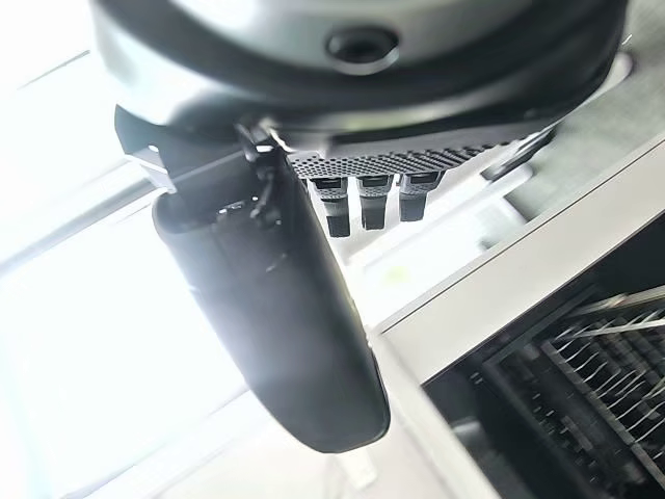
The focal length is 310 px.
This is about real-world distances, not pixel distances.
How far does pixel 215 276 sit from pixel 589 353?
59.7cm

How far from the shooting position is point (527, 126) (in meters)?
0.060

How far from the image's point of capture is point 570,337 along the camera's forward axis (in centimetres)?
48.5

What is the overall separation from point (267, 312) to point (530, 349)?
53.9cm

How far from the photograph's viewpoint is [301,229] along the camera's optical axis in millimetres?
78

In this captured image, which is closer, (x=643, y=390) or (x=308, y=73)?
(x=308, y=73)

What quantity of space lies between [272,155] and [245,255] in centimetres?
2.3

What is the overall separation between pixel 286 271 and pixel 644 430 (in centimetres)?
64.0

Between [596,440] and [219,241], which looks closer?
[219,241]

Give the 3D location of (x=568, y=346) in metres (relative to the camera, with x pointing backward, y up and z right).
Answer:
(-0.484, -0.134, 0.365)

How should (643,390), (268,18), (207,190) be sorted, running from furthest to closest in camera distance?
(643,390), (207,190), (268,18)

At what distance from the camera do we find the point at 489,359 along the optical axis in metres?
0.490

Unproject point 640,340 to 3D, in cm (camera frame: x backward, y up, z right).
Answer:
(-46.0, -11.9, 45.7)

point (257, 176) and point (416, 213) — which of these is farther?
point (416, 213)

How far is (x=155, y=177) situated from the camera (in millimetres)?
64

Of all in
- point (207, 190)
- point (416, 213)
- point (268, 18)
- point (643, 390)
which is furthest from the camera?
point (643, 390)

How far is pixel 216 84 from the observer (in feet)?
0.168

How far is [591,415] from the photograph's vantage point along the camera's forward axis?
0.460 meters

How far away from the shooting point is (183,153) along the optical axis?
0.061 m

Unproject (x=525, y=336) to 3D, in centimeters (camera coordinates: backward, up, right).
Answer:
(-49.4, -12.0, 30.4)

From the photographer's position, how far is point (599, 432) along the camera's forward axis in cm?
45.3

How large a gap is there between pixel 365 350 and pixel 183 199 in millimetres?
70
